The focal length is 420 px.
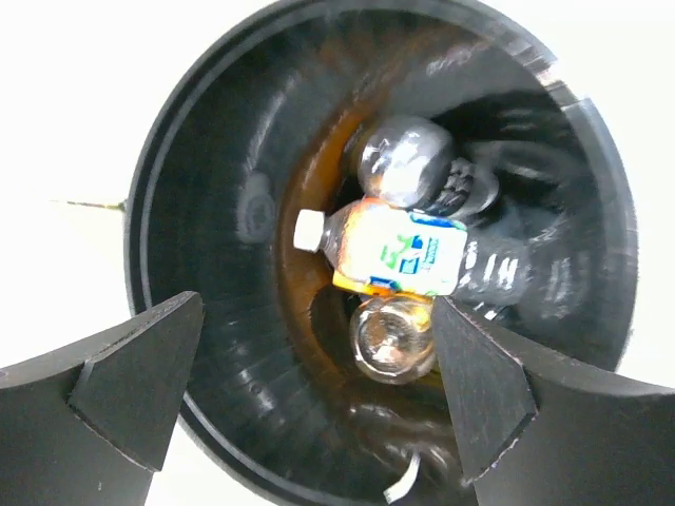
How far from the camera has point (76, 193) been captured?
0.546 m

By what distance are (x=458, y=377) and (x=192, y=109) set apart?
18.2 centimetres

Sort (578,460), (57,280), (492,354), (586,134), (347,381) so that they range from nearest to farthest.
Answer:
(578,460) < (492,354) < (586,134) < (347,381) < (57,280)

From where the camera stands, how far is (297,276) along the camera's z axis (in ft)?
1.113

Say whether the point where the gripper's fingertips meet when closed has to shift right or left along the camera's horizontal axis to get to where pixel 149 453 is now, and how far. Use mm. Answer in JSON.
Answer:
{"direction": "left", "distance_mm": 43}

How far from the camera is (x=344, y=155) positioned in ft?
1.030

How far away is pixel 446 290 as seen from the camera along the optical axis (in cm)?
32.4

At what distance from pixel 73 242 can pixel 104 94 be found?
22.1 centimetres

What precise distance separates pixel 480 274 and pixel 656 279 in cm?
16.4

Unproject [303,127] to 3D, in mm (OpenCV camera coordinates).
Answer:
(-18, -87, 277)

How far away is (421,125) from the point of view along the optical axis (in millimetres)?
273

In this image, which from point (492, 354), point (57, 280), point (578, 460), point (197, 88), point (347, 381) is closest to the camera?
point (578, 460)

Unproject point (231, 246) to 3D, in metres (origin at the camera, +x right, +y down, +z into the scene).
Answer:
(-0.067, -0.007, 0.284)

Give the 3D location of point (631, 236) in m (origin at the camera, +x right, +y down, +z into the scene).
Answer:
(0.106, -0.007, 0.144)

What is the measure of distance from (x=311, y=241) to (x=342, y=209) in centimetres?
4.2

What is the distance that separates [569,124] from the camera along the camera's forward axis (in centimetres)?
15.3

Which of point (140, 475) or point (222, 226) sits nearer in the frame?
point (140, 475)

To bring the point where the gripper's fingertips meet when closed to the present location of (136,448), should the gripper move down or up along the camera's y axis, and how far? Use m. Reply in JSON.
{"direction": "down", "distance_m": 0.032}

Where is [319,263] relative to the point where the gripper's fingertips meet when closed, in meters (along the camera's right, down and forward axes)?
(-0.004, -0.012, 0.206)

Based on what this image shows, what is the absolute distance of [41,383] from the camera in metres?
0.071

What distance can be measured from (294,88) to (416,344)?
0.630 ft

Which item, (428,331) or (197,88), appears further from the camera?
(428,331)

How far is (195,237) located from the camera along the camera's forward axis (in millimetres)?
259

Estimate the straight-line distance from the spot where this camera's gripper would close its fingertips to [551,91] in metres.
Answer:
0.117

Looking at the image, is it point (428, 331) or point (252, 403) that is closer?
point (252, 403)

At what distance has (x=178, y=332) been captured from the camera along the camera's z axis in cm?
13.0

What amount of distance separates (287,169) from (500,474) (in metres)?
0.246
